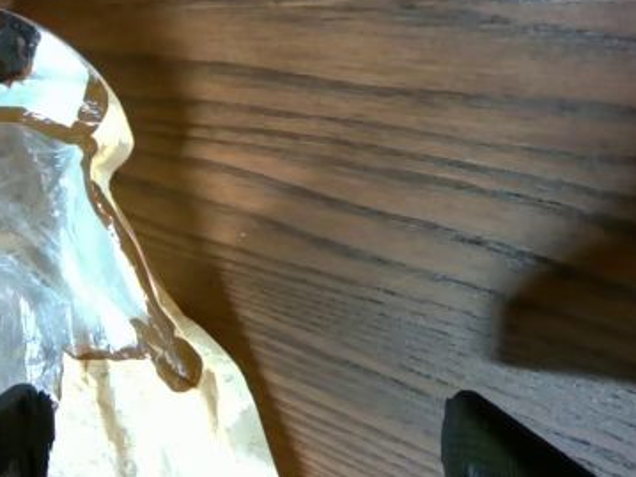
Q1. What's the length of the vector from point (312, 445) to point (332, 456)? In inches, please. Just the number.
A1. 0.2

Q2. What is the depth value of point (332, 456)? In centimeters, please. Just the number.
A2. 14.5

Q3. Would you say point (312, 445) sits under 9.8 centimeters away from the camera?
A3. no

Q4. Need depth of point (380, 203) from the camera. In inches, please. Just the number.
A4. 4.1

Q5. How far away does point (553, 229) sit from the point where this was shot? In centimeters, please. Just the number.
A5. 9.1

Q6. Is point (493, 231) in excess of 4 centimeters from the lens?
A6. yes

